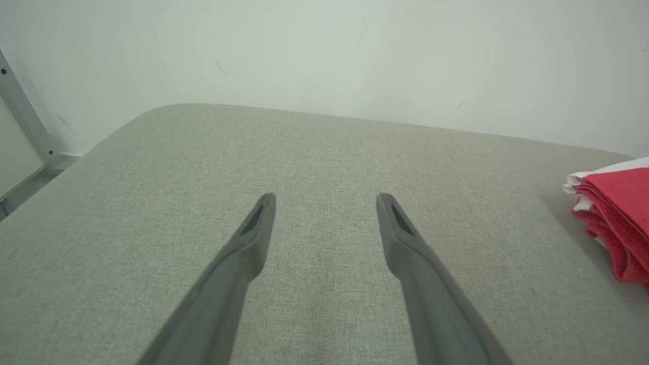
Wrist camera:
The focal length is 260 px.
Query: How far is the point at x=59, y=230 from where the picture was taken (inches)?
Result: The depth is 8.4 inches.
Query: Estimate how far from the lens the point at x=170, y=190 is. Use inches.
Result: Roughly 10.1 inches from the viewpoint.
Query: How far is the point at x=79, y=111 from where the picture was taken (inches)?
Result: It's 24.1 inches away.
Query: Taking the point at x=128, y=199 as the closer one, how much farther is the point at x=267, y=126 (inches)?
Result: That's about 5.2 inches.
Query: Depth estimate for the point at x=340, y=216, please. Use inches.
Result: 9.6 inches.
Query: Compute the depth of the point at x=159, y=174 in camera coordinates. Use inches.
Result: Around 10.7 inches.
